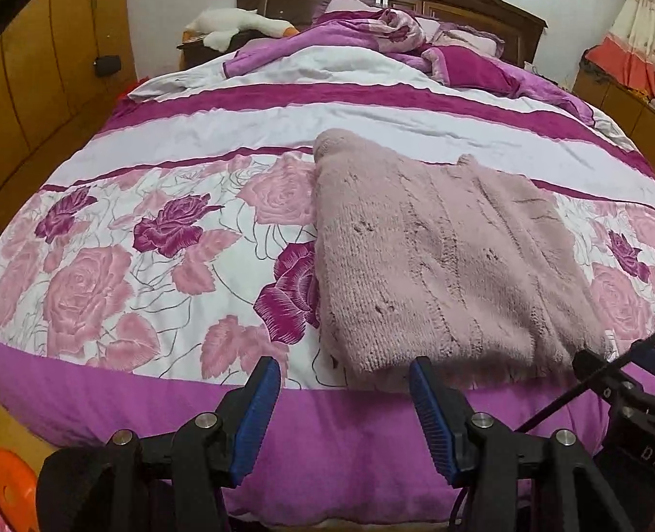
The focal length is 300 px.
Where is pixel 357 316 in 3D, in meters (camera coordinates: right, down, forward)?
(0.013, 0.022, 0.130)

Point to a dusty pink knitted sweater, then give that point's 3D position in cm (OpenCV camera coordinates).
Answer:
(441,262), at (6.1, -0.2, 15.1)

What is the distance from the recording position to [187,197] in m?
0.257

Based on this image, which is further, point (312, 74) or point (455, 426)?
point (312, 74)

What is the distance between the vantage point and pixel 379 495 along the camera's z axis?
115 millimetres

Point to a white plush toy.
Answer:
(239, 22)

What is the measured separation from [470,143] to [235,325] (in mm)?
374

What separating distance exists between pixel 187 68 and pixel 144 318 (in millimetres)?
1864

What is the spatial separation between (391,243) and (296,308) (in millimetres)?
72

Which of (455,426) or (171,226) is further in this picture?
(171,226)

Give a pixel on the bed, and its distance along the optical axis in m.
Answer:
(150,262), 0.204 m

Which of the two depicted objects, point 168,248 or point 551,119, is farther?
point 551,119

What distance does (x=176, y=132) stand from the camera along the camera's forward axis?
1.270 ft

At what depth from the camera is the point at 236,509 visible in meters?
0.110

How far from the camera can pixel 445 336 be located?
126 millimetres

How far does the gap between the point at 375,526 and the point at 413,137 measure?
1.314 feet

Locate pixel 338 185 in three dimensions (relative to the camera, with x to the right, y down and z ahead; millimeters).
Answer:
(7, -52, 187)

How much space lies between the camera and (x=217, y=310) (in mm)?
182

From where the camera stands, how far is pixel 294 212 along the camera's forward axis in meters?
0.240

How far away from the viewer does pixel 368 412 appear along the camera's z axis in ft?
0.471
